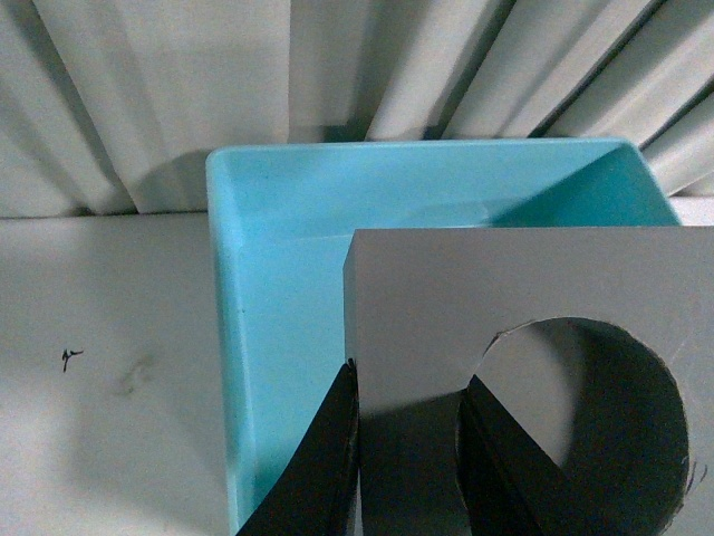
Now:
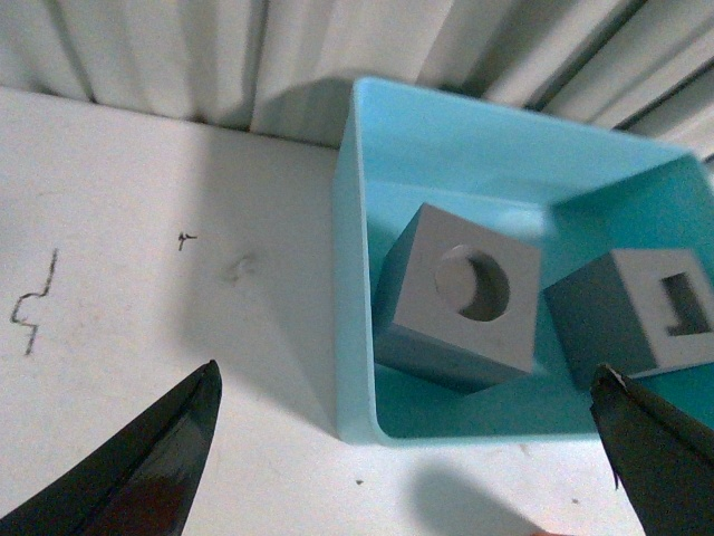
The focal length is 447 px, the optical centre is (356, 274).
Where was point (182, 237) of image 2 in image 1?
[66, 355]
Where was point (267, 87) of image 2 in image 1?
[127, 173]
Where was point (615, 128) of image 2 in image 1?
[533, 132]
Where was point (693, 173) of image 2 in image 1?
[631, 160]
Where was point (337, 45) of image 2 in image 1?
[176, 120]
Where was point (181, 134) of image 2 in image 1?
[59, 236]
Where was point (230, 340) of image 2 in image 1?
[130, 465]
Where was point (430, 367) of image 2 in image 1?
hidden
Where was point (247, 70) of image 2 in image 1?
[98, 161]
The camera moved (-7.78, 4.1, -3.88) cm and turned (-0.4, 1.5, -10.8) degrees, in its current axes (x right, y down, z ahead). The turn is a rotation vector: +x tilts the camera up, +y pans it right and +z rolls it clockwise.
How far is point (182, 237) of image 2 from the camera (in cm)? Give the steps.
Match in image 1: (66, 355)
Lens distortion: small
With the camera's turn undone = (66, 355) rotated by (0.4, -1.5, 10.8) degrees = (39, 295)
Disparity in x = 39 - 182 = -143 px
Pixels from centre = 39 - 356 = -317 px
Depth = (focal length * move right - pixels from centre * move ahead) / disparity = (447 * (-7.78) - (-317) * (-3.88)) / (-143) = (-3477.66 - 1229.96) / (-143) = -4707.62 / (-143) = 32.9 cm
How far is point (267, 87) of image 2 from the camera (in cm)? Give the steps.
Match in image 1: (127, 173)
Lens distortion: small
With the camera's turn undone = (127, 173) rotated by (0.4, -1.5, 10.8) degrees = (135, 125)
Disparity in x = 135 - 267 = -132 px
Pixels from centre = 135 - 356 = -221 px
Depth = (focal length * move right - pixels from centre * move ahead) / disparity = (447 * (-7.78) - (-221) * (-3.88)) / (-132) = (-3477.66 - 857.48) / (-132) = -4335.14 / (-132) = 32.8 cm
